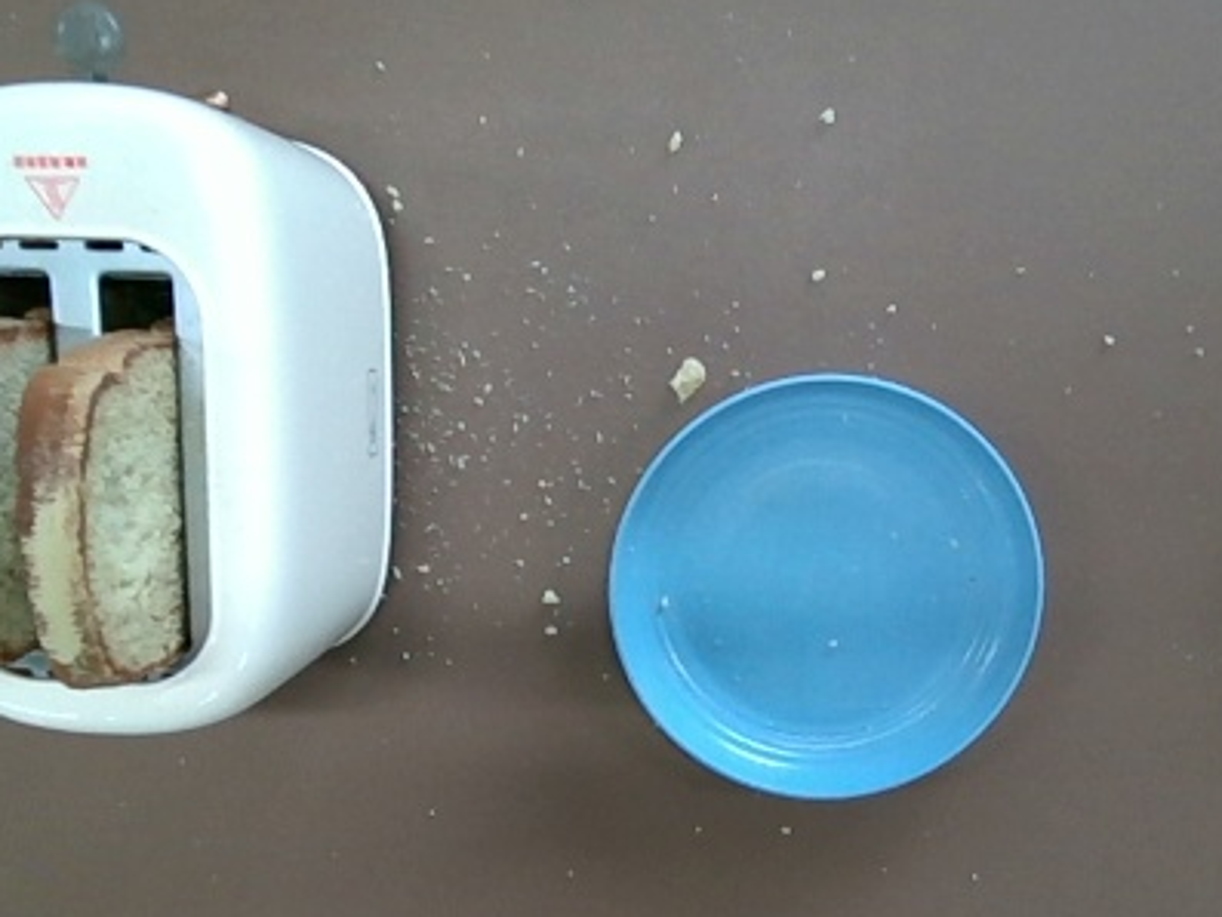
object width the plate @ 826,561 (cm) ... 20
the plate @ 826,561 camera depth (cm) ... 56
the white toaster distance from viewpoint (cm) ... 38
